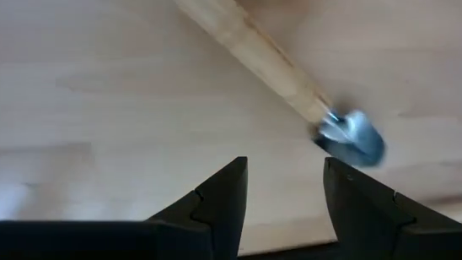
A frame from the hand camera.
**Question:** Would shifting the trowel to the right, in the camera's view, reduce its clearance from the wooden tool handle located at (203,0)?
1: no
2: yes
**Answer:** 1

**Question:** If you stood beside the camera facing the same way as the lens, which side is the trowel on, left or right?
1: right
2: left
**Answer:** 1

